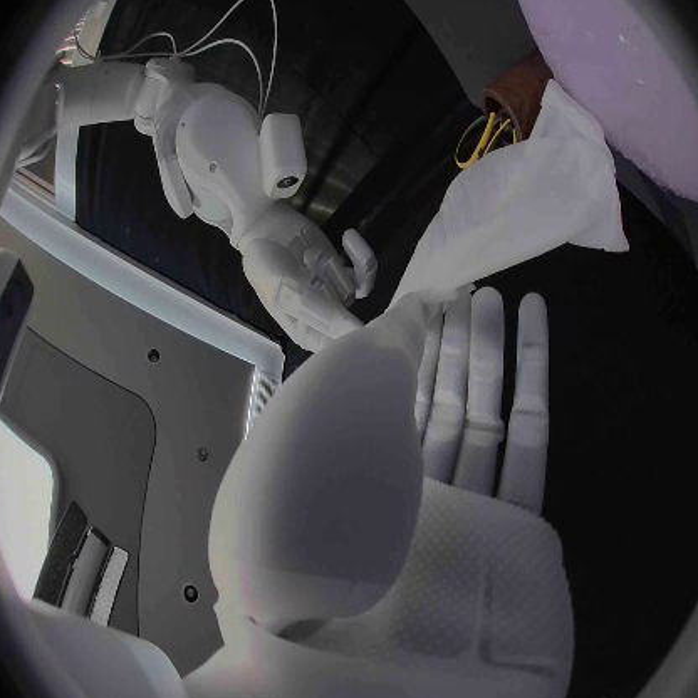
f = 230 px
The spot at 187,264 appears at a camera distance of 1.167 m.
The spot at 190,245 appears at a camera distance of 1.093 m.
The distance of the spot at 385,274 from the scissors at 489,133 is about 0.679 m.
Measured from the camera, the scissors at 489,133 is 0.222 m away.
